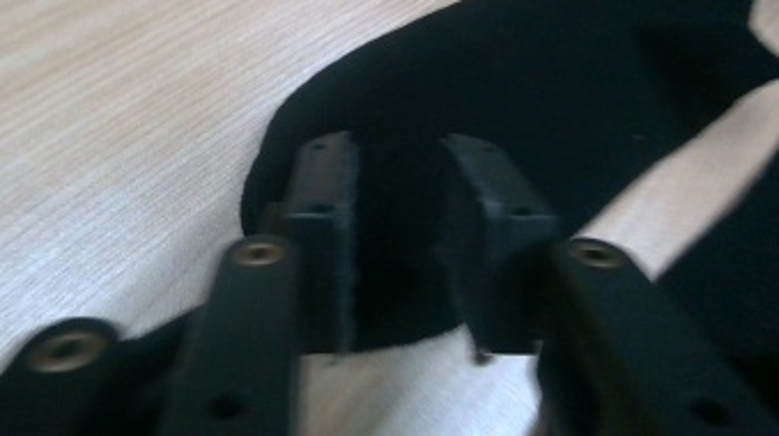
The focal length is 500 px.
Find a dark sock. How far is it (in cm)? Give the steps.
Position in the image: (580, 65)
Endpoints: (468, 1), (613, 193)
Span in the image = √((613 − 468)² + (193 − 1)²) = 241 px
Real span ≈ 7.7 cm
Depth = focal length × real span / span in the image = 500 × 7.7 / 241 = 16.0 cm
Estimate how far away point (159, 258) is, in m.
0.12
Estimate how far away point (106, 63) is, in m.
0.14
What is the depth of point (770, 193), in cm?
15.4
